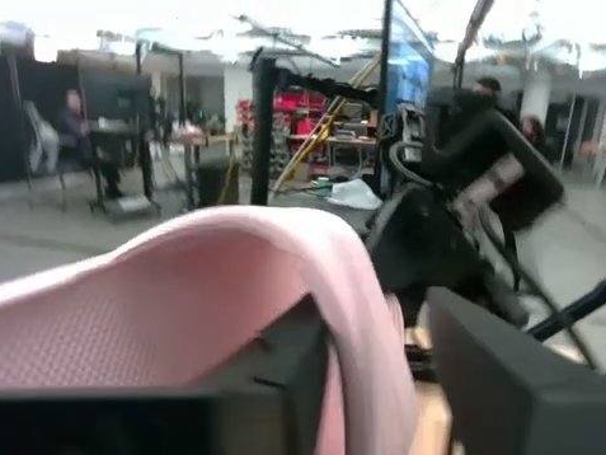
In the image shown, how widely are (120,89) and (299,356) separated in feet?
15.60

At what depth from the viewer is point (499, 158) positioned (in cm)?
22.2

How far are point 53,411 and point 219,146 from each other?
4.56 m

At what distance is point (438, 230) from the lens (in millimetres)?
228

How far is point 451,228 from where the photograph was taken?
22.6 cm

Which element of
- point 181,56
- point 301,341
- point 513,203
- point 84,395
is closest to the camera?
point 84,395

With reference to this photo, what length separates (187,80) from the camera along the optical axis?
4610 millimetres

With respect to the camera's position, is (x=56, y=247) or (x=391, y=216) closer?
(x=391, y=216)

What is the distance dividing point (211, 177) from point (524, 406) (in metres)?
4.29

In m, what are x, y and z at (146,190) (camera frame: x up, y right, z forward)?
(0.380, -1.574, 4.351)

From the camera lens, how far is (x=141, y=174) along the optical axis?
433.8cm

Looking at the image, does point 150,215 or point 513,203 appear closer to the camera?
point 513,203

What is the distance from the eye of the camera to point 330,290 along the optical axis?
0.309 ft

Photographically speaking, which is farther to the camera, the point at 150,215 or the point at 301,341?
the point at 150,215

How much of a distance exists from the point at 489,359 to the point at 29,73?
16.426 feet

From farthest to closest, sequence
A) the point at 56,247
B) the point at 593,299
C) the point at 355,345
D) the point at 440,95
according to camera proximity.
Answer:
1. the point at 56,247
2. the point at 593,299
3. the point at 440,95
4. the point at 355,345

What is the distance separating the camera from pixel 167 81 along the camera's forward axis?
4565 mm

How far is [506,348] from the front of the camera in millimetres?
67

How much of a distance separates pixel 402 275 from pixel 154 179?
177.66 inches

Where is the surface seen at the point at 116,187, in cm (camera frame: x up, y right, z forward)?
(39.6, -183.6, 426.6)

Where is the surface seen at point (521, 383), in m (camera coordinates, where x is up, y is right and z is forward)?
(-0.023, 0.033, 0.058)

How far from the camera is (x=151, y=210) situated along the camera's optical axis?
4.19 meters

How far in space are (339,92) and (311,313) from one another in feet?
3.68
